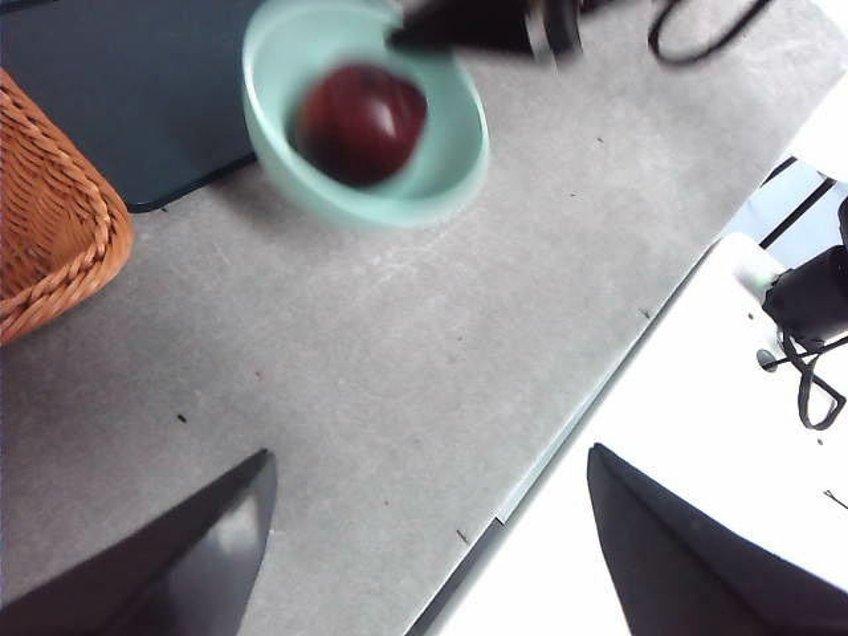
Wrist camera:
1. How far to the side of the end effector does the bowl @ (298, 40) lie? Tell me briefly.
It's 0.077 m left.
2. For the hand to aim right at the apple, up or down according to its camera? Tell me briefly.
The answer is up.
3. How far should the end effector advance along its axis to be level with the bowl? Tell me briefly.
0.267 m in the pointing direction.
